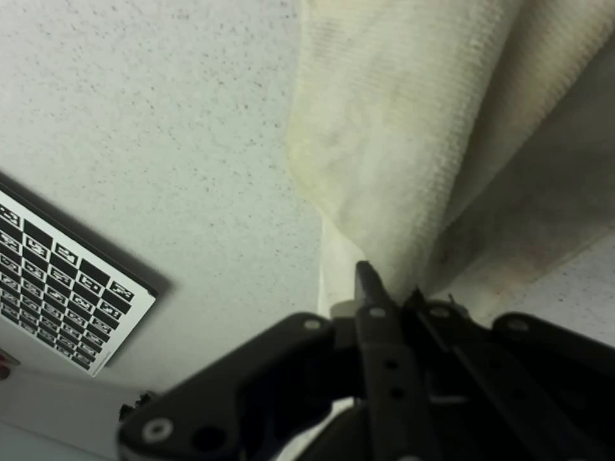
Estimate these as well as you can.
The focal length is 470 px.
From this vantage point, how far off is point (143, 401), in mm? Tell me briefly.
About 760 mm.
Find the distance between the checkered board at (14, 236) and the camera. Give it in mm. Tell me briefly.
About 448 mm.
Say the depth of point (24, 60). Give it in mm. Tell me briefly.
282 mm, roughly.
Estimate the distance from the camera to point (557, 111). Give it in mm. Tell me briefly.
Somewhere near 196 mm.
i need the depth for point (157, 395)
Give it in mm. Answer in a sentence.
The depth is 783 mm.
